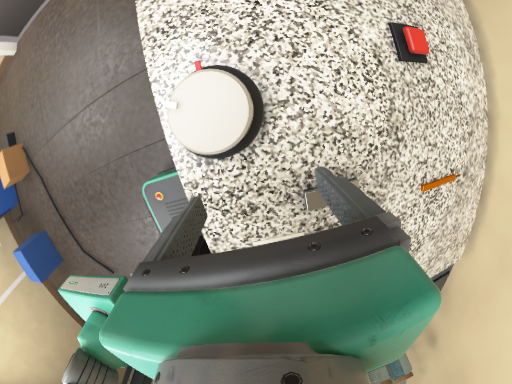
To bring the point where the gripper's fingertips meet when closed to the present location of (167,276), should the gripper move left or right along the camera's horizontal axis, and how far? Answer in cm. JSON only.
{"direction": "left", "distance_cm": 3.8}

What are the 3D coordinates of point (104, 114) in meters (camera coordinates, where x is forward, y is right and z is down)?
(1.025, -1.056, -0.540)

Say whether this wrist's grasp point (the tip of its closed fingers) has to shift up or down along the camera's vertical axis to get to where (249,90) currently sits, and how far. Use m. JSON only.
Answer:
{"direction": "up", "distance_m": 0.128}

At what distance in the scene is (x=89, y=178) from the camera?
1203mm

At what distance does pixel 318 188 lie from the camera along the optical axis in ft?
0.577

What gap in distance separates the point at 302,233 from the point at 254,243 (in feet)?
0.275

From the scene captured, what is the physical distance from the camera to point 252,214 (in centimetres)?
31.5

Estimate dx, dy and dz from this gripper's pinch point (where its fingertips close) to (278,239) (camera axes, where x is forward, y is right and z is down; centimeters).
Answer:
(14.4, 3.6, 8.0)

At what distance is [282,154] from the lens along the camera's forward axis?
0.278 m

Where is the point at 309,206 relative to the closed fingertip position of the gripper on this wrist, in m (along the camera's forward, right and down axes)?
(0.108, 0.079, 0.021)

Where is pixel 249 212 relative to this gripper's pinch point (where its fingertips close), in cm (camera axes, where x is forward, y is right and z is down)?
(12.8, -1.3, 3.1)

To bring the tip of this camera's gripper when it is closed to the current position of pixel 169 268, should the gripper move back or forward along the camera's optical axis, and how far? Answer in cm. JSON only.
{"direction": "back", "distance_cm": 11.2}

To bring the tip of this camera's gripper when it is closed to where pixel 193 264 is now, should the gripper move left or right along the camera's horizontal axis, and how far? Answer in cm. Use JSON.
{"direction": "left", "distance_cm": 2.8}

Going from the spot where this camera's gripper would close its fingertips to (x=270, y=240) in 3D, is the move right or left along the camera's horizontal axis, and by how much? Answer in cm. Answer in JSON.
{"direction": "right", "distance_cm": 2.2}

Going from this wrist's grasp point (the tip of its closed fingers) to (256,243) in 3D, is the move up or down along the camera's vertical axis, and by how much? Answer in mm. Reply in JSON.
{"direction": "down", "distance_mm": 87}

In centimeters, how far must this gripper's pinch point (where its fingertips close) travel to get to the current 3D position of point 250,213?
13.3

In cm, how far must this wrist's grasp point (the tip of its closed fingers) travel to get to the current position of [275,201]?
12.4

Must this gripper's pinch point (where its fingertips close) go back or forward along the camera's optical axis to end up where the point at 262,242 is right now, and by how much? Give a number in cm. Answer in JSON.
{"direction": "forward", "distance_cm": 14.7}
